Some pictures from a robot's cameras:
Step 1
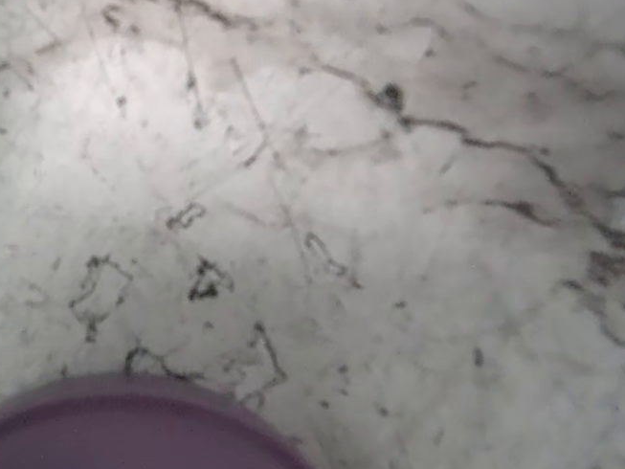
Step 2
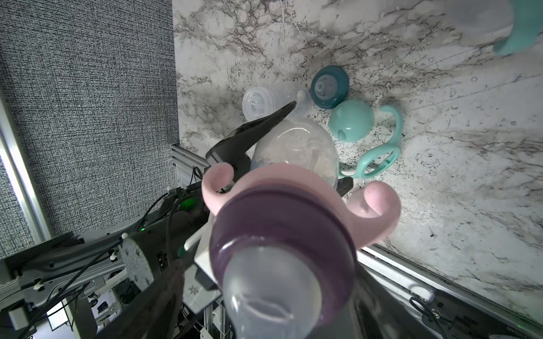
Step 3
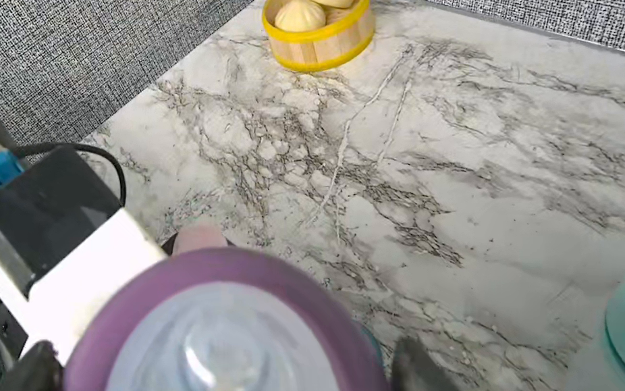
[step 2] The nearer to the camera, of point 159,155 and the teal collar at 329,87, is the teal collar at 329,87.
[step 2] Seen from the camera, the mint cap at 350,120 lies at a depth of 30 cm.
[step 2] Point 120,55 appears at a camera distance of 56 cm.
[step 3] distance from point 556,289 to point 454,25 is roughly 38 cm
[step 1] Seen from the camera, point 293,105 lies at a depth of 8 cm.
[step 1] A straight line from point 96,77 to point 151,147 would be 1 cm long.
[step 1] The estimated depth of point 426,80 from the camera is 9 cm.
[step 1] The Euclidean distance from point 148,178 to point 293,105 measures 2 cm.
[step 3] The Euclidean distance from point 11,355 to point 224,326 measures 41 cm.
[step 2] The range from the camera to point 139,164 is 68 cm.
